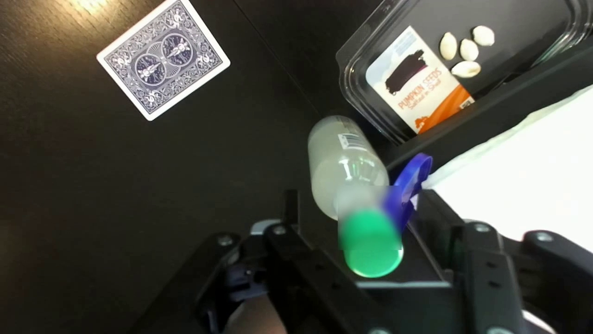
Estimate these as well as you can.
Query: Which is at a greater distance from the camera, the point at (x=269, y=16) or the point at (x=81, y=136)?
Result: Farther: the point at (x=81, y=136)
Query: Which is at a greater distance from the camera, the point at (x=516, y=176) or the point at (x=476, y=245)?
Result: Farther: the point at (x=516, y=176)
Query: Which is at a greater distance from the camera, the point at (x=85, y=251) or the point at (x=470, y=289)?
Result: Farther: the point at (x=85, y=251)
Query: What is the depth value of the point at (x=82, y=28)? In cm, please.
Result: I'd estimate 26.7 cm.
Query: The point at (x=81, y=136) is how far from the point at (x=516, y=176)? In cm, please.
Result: Roughly 34.3 cm in a straight line.
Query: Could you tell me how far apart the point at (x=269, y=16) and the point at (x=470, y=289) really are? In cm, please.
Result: I get 23.9 cm.
